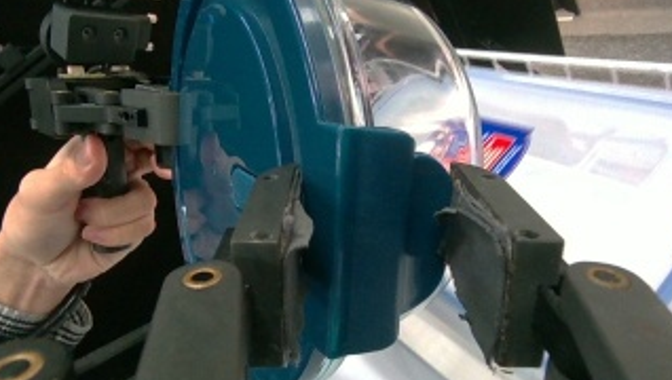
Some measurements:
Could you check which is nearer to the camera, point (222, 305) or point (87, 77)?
point (222, 305)

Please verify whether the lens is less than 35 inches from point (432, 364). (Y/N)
Y

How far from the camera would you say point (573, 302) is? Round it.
about 3 inches

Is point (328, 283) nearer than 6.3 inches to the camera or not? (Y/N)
Y

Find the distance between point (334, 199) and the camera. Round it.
about 3 inches

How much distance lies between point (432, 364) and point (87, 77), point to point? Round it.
about 15 inches

